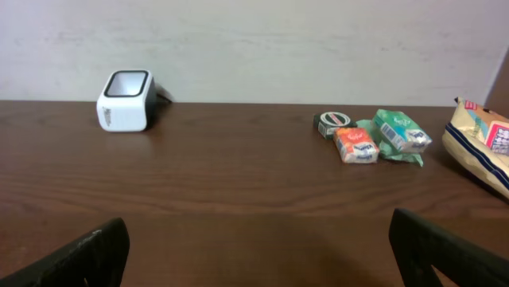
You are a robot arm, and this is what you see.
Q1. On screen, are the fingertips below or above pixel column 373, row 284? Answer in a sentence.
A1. In the 2D image, the fingertips are above pixel column 373, row 284.

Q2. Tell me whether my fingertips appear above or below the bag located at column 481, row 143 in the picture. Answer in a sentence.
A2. The fingertips appear below the bag located at column 481, row 143 in the picture.

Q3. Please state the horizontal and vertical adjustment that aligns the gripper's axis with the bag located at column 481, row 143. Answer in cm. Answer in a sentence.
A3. It's 32.1 cm to the right and 8.0 cm down.

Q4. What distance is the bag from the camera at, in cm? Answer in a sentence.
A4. I'd say 35.9 cm.

